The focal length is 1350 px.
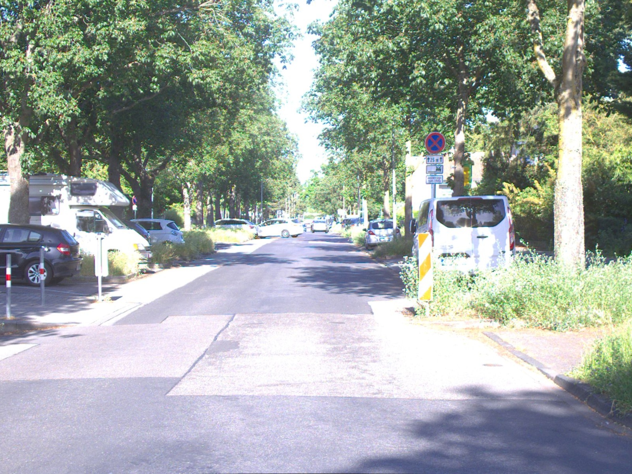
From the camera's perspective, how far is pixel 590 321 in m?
18.3

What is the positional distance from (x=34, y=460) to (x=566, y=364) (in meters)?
7.27

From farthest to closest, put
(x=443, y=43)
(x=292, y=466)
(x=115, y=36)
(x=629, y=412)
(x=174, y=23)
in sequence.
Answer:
(x=443, y=43)
(x=174, y=23)
(x=115, y=36)
(x=629, y=412)
(x=292, y=466)

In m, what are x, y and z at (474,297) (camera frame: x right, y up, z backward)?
(2.45, -0.93, -20.93)

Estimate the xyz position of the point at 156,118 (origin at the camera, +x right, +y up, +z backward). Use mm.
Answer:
(-5708, 4194, -48266)

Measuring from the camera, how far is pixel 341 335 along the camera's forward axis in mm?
17812

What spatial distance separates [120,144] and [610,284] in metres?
35.9

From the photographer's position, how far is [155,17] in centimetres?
3436

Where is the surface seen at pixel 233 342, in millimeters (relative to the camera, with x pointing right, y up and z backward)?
(-1041, -1322, -17118)

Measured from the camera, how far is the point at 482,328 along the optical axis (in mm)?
19433

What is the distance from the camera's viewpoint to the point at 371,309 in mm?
22462

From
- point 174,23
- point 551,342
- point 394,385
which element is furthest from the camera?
point 174,23

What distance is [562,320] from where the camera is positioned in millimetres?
18343

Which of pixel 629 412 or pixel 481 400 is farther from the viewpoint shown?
pixel 481 400

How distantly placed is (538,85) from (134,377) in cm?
2408

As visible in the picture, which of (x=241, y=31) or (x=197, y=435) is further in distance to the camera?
(x=241, y=31)

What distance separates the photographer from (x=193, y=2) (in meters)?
38.9

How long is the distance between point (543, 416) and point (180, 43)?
24727mm

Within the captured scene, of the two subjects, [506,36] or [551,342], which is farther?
[506,36]

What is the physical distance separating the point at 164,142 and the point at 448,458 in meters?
47.5

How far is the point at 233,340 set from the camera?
1732 cm

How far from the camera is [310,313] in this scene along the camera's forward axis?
2145 cm

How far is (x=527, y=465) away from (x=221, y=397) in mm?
3766
